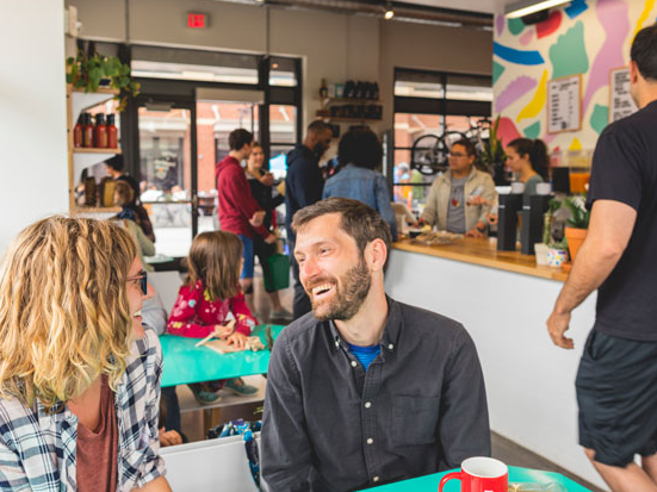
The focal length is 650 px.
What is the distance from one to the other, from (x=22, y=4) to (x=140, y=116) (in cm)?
564

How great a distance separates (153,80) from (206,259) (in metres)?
6.26

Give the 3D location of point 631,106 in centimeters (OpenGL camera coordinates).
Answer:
(266, 123, -566)

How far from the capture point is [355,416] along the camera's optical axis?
5.40 feet

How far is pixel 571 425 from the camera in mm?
3134

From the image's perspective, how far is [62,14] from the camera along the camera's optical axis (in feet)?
10.8

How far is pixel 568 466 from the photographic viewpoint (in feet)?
10.5

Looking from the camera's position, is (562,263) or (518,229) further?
(518,229)

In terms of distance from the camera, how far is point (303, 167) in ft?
16.3

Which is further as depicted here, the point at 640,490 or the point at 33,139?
the point at 33,139

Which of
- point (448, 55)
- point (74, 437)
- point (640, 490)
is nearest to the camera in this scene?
point (74, 437)

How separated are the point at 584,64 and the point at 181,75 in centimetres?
529

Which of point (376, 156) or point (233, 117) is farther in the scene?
point (233, 117)

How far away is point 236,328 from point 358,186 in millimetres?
1634

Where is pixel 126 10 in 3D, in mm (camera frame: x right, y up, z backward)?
(-2556, 2995, -8133)

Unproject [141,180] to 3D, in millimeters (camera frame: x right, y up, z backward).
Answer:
(-2548, 895, -8790)

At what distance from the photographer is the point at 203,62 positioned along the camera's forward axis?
8826 millimetres

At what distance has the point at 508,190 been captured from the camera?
164 inches

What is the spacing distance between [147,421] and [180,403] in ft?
6.37

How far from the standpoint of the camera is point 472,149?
17.0 feet

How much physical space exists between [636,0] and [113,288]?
18.6 ft

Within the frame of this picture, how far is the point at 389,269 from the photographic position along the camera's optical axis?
473cm

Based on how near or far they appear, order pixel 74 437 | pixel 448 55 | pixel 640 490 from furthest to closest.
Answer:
pixel 448 55 > pixel 640 490 > pixel 74 437
